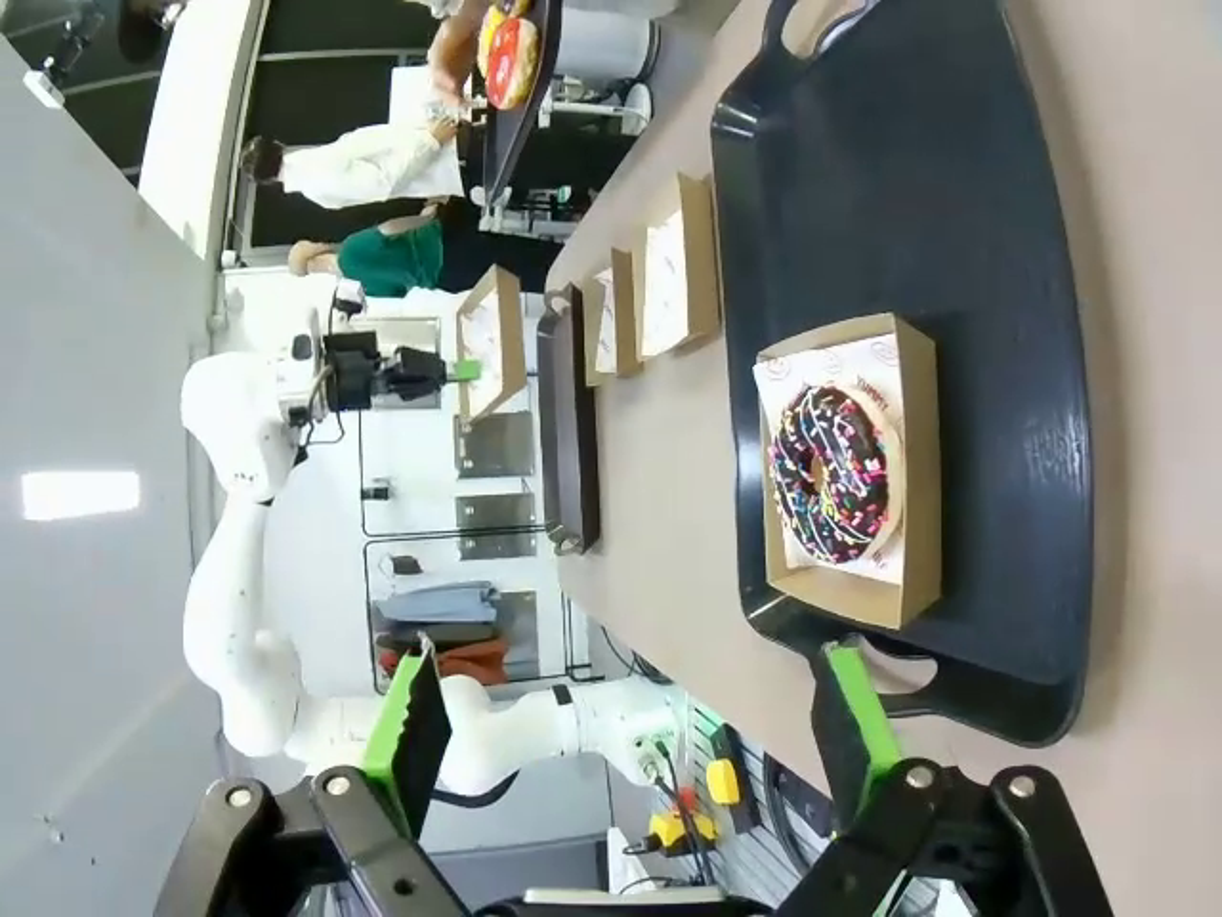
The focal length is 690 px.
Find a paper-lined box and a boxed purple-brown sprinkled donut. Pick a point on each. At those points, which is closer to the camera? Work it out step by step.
Paper-lined box: at (489, 316), depth ≈ 72.2 cm
Boxed purple-brown sprinkled donut: at (846, 386), depth ≈ 32.8 cm
Depths: 32.8 < 72.2
Answer: boxed purple-brown sprinkled donut
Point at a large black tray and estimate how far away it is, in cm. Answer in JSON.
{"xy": [884, 172], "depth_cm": 32.5}
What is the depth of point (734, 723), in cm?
54.7
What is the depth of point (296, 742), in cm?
89.0
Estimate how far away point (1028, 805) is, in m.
0.079
